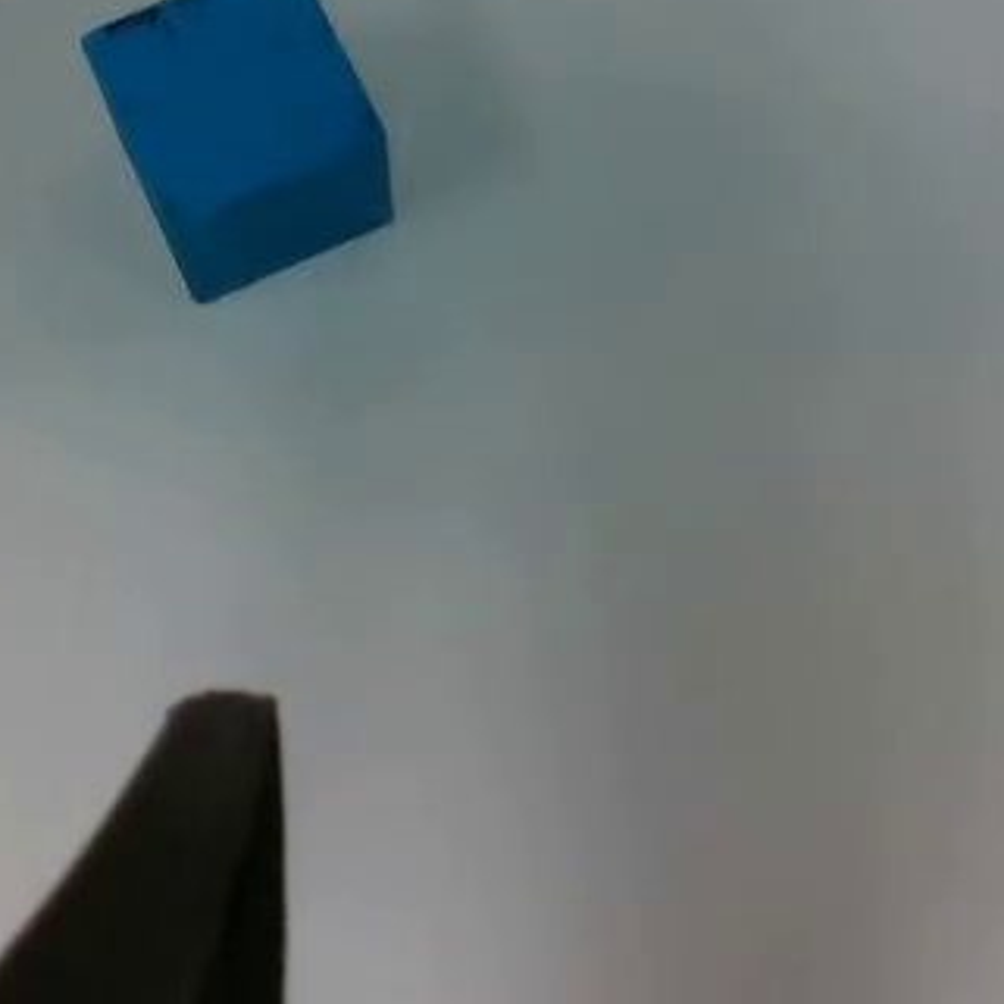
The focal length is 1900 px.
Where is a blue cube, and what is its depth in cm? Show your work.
Pixel: (251, 136)
Endpoints: (135, 173), (356, 76)
Size in pixels = sqrt((356 - 135)**2 + (173 - 76)**2) = 241 px
Actual size ~ 4.9 cm
Distance from the camera = focal length * actual size / size in pixels = 1900 * 4.9 / 241 = 38.6 cm
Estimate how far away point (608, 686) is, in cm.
39.6
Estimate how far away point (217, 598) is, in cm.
40.7
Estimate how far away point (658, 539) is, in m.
0.406
